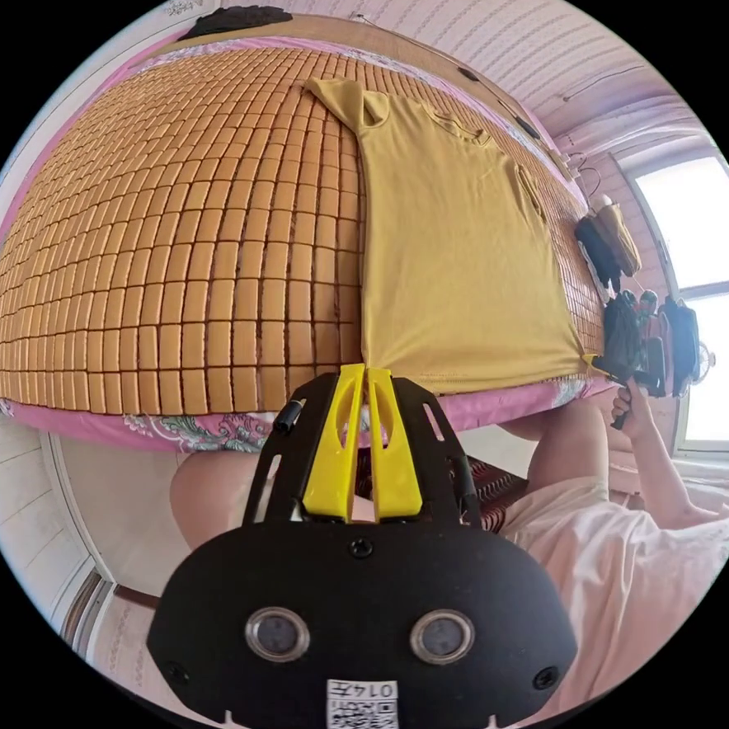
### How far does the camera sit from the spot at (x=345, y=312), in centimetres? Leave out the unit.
24.2

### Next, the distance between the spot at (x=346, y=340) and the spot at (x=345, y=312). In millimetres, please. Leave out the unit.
31

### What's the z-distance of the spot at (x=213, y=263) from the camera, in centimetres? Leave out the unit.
18.3

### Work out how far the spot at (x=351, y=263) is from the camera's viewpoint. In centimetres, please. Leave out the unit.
24.7

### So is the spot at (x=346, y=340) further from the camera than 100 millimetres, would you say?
Yes.

